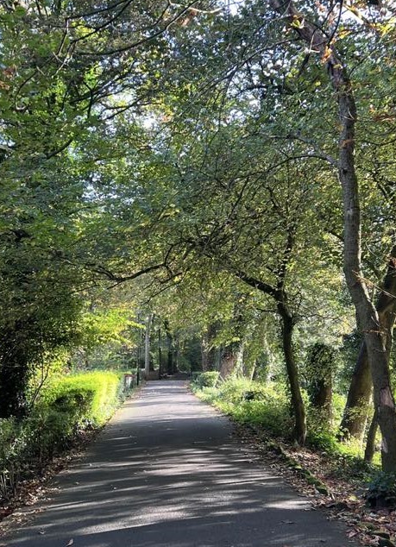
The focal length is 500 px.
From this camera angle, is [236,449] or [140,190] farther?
[236,449]

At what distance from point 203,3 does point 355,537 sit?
7.16 metres

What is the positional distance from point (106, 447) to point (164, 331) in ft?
152

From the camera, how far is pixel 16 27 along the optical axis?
6.52 meters

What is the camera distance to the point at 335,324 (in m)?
16.3

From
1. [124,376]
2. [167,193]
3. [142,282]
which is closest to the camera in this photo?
[167,193]

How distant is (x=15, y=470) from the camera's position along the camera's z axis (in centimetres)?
840

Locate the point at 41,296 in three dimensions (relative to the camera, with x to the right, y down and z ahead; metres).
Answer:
(-3.25, 0.48, 10.37)

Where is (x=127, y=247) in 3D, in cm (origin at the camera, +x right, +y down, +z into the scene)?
(-128, -48, 902)

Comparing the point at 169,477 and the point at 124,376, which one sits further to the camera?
the point at 124,376

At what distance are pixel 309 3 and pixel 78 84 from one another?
5286 mm

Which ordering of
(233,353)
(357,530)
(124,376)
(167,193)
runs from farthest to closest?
(124,376) → (233,353) → (167,193) → (357,530)

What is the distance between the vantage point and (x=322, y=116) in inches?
288

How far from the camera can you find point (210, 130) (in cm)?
775

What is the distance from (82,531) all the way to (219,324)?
2025 cm

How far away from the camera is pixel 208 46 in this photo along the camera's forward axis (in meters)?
7.88

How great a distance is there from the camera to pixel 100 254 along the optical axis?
29.7 feet

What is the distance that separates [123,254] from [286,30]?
14.7ft

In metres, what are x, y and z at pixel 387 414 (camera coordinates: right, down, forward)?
(2.54, 1.89, 6.63)

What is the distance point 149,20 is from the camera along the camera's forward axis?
308 inches

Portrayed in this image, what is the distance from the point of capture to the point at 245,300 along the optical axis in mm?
14317

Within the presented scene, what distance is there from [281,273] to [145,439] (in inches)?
235

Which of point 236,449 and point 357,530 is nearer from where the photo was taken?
point 357,530
